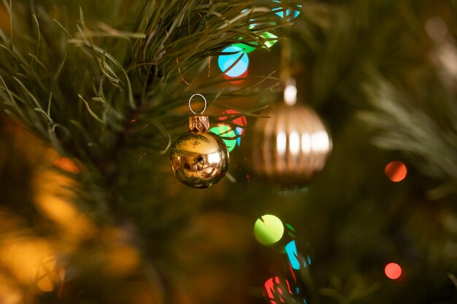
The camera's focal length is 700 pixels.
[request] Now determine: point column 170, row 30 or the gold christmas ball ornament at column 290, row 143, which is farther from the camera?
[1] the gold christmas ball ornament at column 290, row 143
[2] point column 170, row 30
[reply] [1]
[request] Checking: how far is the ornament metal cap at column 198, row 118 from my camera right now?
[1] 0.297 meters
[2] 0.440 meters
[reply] [1]
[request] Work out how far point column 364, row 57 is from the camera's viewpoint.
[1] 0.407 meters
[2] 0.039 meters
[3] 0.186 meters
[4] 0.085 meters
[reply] [1]
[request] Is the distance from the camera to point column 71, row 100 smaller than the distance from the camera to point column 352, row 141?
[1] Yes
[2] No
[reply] [1]
